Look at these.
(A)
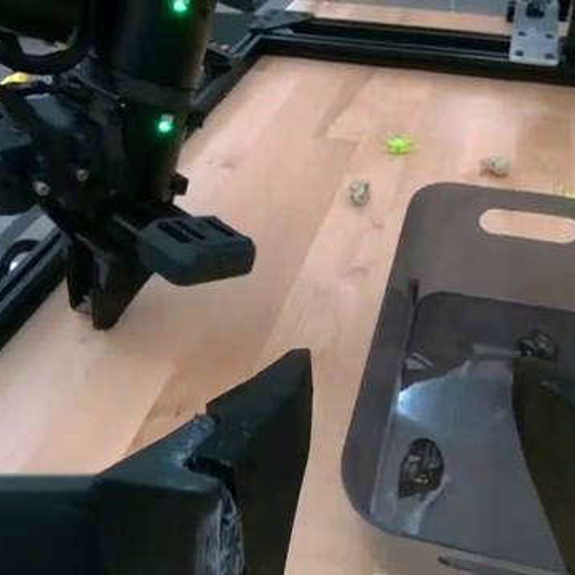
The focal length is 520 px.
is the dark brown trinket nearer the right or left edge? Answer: right
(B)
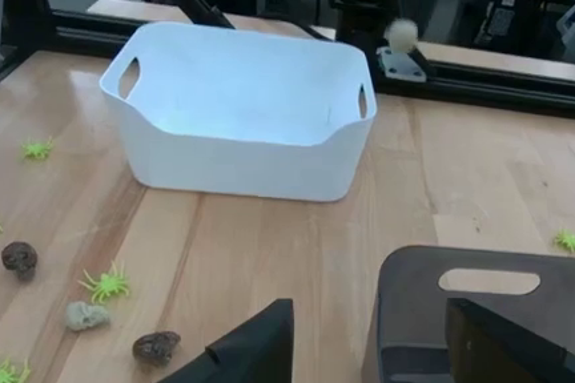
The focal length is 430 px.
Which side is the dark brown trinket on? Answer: left
